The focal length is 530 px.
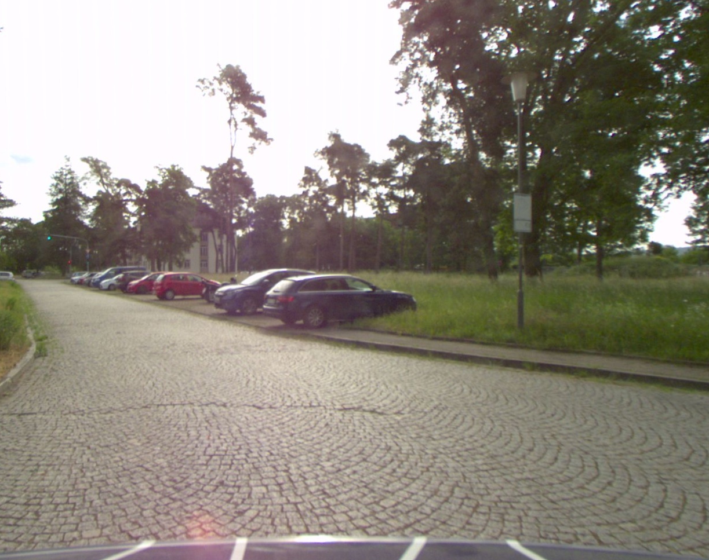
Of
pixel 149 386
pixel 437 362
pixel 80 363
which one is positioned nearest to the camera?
pixel 149 386

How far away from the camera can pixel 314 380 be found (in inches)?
309

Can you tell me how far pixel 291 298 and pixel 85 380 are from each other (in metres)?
7.06

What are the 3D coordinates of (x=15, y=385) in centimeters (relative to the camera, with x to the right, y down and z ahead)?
(-502, 159, 696)

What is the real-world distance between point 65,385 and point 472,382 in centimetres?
602

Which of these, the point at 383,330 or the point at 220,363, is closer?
the point at 220,363

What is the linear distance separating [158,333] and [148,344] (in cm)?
214

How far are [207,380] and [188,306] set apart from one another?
52.6 ft

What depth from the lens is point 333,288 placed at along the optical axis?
1502 cm

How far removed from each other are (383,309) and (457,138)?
63.5ft

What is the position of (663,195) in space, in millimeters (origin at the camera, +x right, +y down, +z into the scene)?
(12196, -3512, 25017)

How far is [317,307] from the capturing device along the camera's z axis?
14.7 m

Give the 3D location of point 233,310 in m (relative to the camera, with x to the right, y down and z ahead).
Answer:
(-4.33, 1.06, 17.96)

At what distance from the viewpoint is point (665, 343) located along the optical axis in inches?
401

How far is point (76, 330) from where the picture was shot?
13352 millimetres

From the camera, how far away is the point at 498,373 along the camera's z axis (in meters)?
9.50

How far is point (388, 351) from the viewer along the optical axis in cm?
1101

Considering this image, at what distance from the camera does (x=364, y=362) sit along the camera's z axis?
9714 mm

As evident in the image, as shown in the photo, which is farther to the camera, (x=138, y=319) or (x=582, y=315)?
(x=138, y=319)

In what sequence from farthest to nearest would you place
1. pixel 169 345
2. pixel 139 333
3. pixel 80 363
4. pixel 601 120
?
pixel 601 120
pixel 139 333
pixel 169 345
pixel 80 363

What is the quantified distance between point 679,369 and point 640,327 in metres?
1.36

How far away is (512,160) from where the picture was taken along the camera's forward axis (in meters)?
38.2
